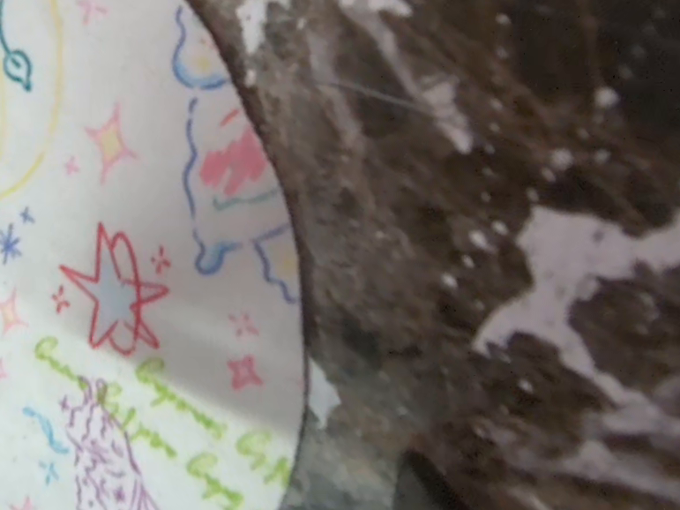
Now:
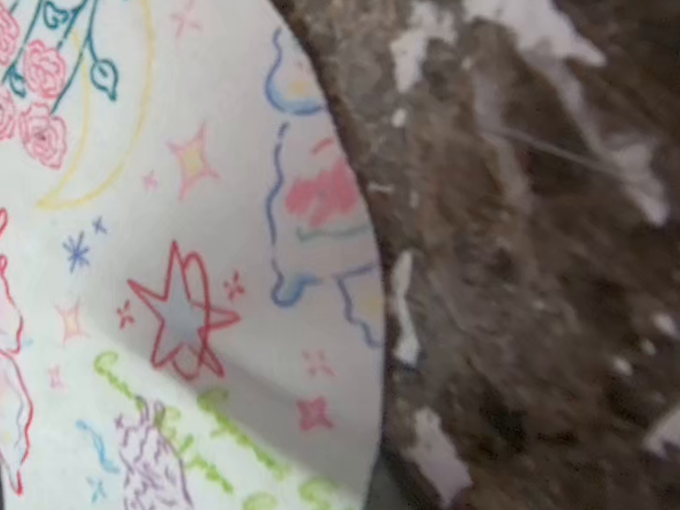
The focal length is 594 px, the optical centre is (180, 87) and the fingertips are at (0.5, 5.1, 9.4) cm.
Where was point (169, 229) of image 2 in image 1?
[94, 212]
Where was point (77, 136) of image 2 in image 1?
out of view
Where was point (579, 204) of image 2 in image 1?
[402, 141]
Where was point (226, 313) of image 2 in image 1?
[155, 287]
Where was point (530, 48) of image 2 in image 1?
[350, 5]
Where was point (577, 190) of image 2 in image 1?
[399, 129]
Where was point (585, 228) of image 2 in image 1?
[409, 162]
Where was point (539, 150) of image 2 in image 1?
[366, 96]
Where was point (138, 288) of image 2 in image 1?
[71, 273]
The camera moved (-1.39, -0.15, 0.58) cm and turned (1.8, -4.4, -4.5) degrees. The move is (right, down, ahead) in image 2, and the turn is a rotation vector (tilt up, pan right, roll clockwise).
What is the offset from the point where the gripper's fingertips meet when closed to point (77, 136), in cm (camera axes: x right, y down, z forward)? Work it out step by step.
In image 1: out of view, so can't triangulate
Depth by eye ≈ 11.7 cm
Right of the camera = (x - centre x) · depth / focal length = (77 - 180) · 11.7 / 594 = -2.0 cm
Down from the camera = (y - centre y) · depth / focal length = (136 - 87) · 11.7 / 594 = 1.0 cm
Offset = (right, down, depth) - fingertips = (-2.0, 1.0, 11.7) - (0.5, 5.1, 9.4) = (-2.5, -4.1, 2.3) cm
Would closing now pinch that exact spot? no
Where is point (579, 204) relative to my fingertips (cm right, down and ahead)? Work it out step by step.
In image 1: (402, 141)
Lens distortion: small
With the camera's turn undone = (402, 141) rotated by (-1.8, 4.4, 4.5) degrees = (451, 182)
Shift in x = 451 - 579 = -128 px
Pixels from centre = 451 - 180 = 271 px
Depth = (focal length · move right - pixels from centre · move ahead) / shift = (594 · (-1.39) - 271 · 0.58) / (-128) = (-825.66 - 157.18) / (-128) = -982.84 / (-128) = 7.7 cm
Right of the camera = (x - centre x) · depth / focal length = (579 - 180) · 7.7 / 594 = 5.2 cm
Down from the camera = (y - centre y) · depth / focal length = (204 - 87) · 7.7 / 594 = 1.5 cm
Offset = (right, down, depth) - fingertips = (5.2, 1.5, 7.7) - (0.5, 5.1, 9.4) = (4.7, -3.6, -1.7) cm
Would closing now pinch that exact spot? no
